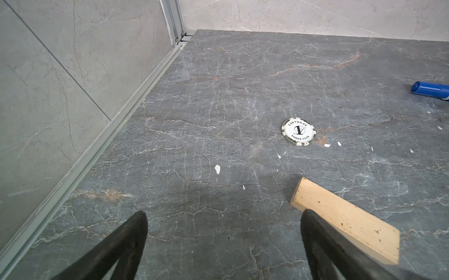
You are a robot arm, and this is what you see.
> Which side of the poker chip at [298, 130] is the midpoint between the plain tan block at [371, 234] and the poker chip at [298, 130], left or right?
Right.
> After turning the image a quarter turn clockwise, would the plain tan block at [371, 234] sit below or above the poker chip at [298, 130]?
Below.
